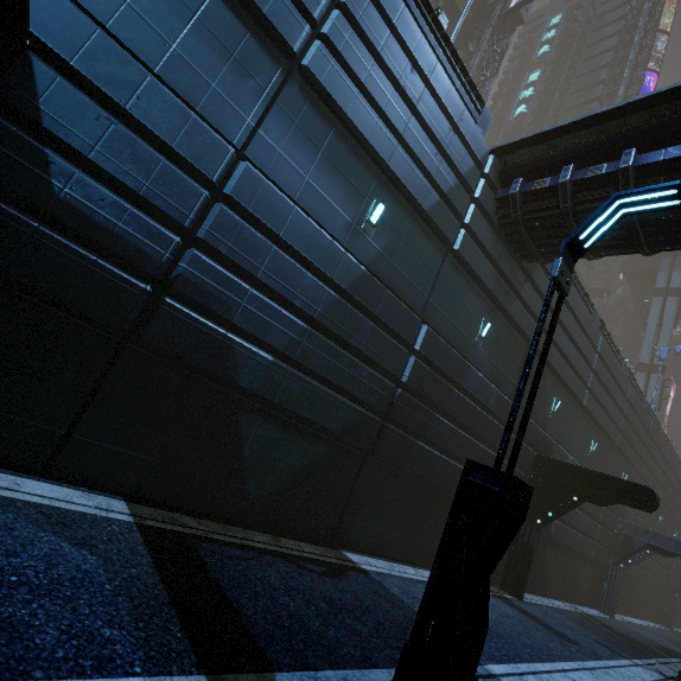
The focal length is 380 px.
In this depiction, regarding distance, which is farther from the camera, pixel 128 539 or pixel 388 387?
pixel 388 387

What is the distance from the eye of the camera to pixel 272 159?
718 centimetres

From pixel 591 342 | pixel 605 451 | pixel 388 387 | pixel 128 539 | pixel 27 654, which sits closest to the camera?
pixel 27 654

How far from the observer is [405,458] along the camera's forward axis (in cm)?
998

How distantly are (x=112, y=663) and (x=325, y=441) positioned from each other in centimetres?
586

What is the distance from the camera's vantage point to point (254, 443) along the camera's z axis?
7.40 meters

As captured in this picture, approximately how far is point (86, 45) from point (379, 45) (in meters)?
6.06

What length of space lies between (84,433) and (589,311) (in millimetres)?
20662

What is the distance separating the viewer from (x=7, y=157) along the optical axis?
463 cm

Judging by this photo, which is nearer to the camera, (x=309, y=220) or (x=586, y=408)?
(x=309, y=220)

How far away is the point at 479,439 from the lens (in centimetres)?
1246

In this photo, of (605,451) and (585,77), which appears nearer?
(605,451)

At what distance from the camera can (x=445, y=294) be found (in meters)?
10.9

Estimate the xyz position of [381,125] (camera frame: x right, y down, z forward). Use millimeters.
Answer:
(922, -4925, 8610)

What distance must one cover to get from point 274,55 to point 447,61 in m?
6.12

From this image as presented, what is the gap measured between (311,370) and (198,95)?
5.34 meters

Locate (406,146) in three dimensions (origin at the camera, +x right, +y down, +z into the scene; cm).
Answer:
(160, -476, 926)

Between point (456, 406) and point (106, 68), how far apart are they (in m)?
10.7

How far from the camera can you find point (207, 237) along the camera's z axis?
20.7ft

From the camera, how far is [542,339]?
48.0ft

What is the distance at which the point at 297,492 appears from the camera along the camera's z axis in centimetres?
814

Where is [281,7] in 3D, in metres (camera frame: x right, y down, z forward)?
(-1.09, -6.13, 6.84)

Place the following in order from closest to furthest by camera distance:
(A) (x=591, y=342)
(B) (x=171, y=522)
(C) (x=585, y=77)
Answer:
(B) (x=171, y=522) → (A) (x=591, y=342) → (C) (x=585, y=77)
